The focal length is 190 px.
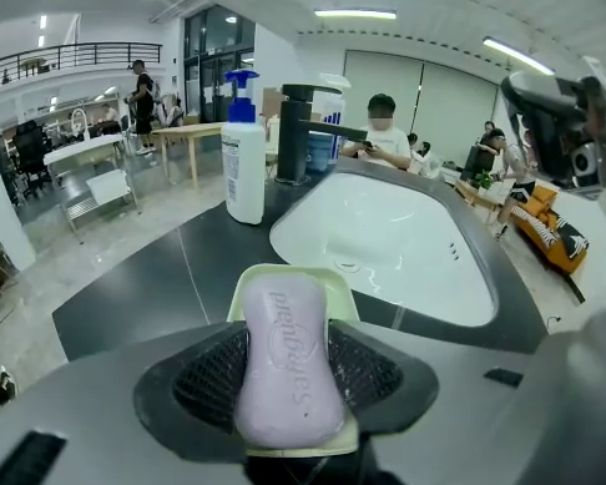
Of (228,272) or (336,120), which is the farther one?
(336,120)

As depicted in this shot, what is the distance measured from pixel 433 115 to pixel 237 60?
5277 millimetres

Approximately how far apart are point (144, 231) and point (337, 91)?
1830mm

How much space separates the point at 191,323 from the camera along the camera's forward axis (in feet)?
0.397

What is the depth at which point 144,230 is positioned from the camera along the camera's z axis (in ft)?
4.423

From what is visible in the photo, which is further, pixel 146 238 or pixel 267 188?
pixel 146 238

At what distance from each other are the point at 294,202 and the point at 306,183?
0.084m

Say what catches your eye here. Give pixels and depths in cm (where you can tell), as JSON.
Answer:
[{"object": "black faucet", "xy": [301, 132], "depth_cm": 28.4}, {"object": "white pump bottle", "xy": [243, 156], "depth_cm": 16.9}, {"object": "white sink basin", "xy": [395, 237]}, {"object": "dark counter", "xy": [146, 287], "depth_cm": 14.0}, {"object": "pale green soap dish", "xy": [324, 277]}]

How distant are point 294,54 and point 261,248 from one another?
538.4cm

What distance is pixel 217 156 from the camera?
2.644 metres

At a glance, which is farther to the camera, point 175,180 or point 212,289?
point 175,180

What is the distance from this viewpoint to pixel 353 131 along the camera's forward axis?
9.93 inches

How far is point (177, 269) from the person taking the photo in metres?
0.161

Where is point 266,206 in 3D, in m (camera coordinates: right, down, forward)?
(-0.055, -0.055, 0.275)

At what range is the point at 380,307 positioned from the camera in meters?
0.160

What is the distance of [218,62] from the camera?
3.845 m

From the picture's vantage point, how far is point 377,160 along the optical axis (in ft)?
4.552

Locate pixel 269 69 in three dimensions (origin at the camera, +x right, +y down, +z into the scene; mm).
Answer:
(-750, -4330, 3541)
